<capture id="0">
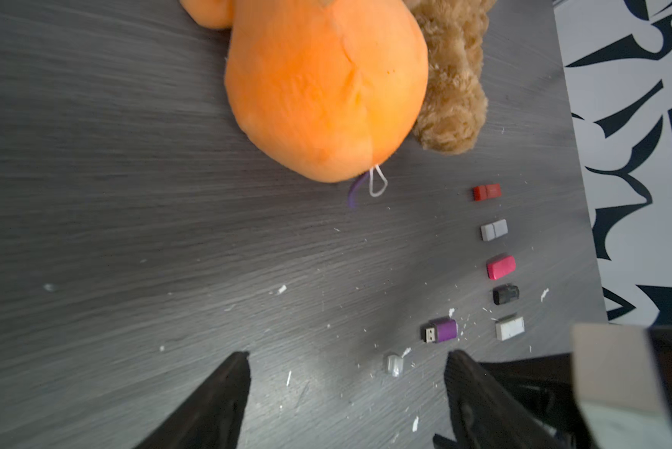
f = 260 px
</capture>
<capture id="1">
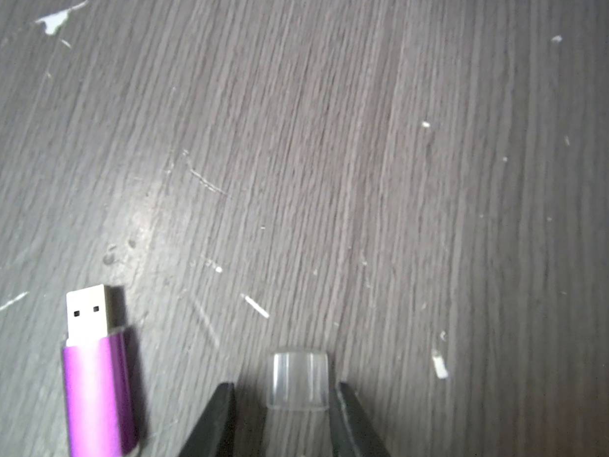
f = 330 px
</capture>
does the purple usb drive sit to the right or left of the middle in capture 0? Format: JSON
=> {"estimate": "right"}
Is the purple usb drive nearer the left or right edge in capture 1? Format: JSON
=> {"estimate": "left"}
